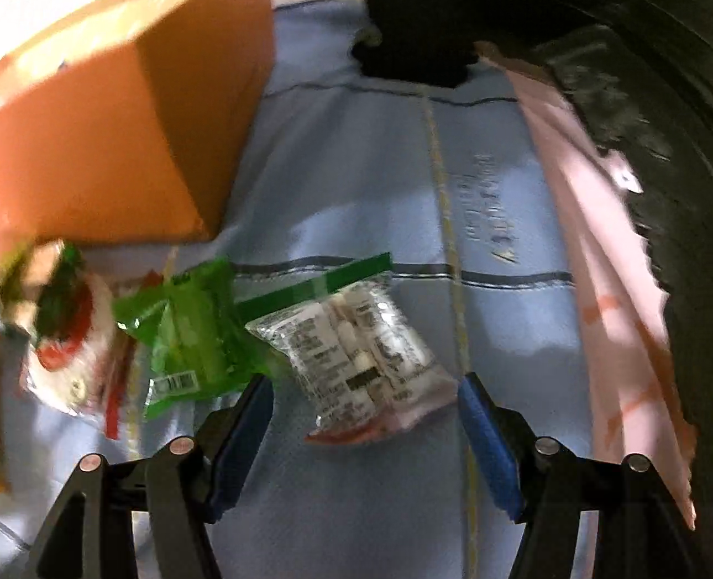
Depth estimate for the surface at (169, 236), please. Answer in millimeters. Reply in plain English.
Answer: The z-distance from the camera to the surface at (169, 236) is 158 mm.
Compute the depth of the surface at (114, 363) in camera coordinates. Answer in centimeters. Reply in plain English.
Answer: The depth of the surface at (114, 363) is 12.7 cm.
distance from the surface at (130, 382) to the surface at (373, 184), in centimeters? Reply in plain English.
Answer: The surface at (130, 382) and the surface at (373, 184) are 16.9 cm apart.
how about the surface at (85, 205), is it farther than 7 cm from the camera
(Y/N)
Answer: Y
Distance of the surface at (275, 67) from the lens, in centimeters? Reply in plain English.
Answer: The surface at (275, 67) has a depth from the camera of 25.0 cm.
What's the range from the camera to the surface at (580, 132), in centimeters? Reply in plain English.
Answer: The surface at (580, 132) sits 21.8 cm from the camera.
